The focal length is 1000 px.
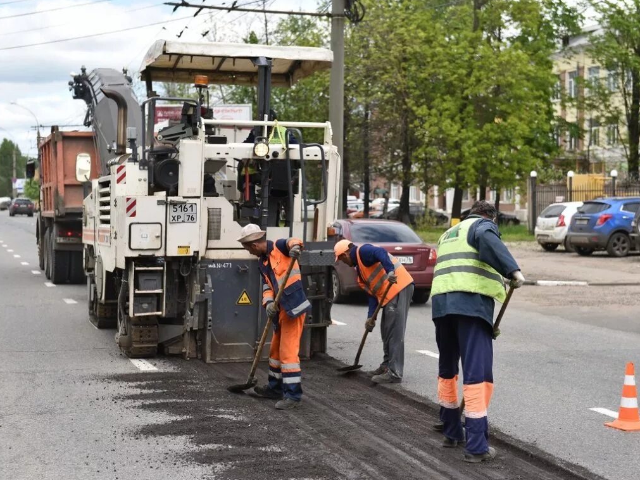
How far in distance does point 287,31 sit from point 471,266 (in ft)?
116

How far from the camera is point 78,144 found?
19.3 metres

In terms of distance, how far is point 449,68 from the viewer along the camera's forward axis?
3968 centimetres

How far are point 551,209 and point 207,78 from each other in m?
20.5

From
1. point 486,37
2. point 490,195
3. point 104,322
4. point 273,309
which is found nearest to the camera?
point 273,309

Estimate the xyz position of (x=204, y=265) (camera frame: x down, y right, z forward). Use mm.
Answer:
(259, -1162, 10073)

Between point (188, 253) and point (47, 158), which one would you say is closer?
point (188, 253)

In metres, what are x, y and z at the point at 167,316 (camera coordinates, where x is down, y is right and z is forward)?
(0.81, -1.61, 10.54)

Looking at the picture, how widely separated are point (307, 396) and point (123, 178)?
3343 millimetres

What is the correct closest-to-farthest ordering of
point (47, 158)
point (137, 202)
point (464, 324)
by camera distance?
point (464, 324) → point (137, 202) → point (47, 158)

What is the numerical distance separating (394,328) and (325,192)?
166cm

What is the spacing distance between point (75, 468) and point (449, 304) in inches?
105

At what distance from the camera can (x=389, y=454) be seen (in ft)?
21.9

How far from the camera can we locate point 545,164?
154 ft

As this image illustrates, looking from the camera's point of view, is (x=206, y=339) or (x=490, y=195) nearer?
(x=206, y=339)

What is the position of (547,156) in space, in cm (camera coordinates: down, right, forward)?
(-385, 1043, 4551)

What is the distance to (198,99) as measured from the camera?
34.2ft

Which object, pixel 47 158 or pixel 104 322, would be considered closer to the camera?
pixel 104 322

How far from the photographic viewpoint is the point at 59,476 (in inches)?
243

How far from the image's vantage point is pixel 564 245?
29.7 m

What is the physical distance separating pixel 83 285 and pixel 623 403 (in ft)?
46.4

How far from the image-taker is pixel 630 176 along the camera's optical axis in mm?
43601

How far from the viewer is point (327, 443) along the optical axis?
6.97 meters
